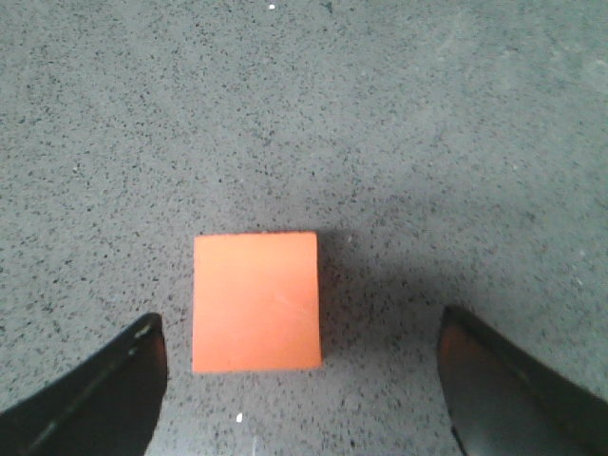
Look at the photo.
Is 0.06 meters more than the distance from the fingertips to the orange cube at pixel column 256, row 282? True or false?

False

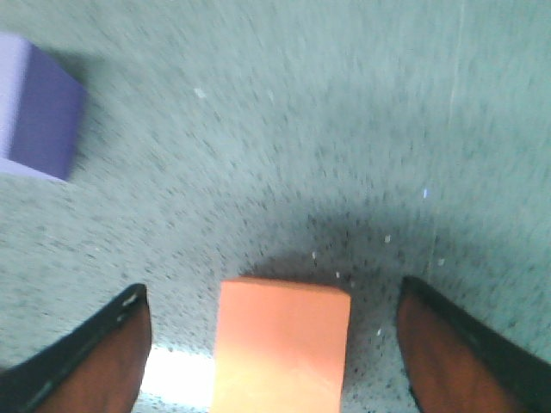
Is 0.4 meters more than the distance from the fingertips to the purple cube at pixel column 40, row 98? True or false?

True

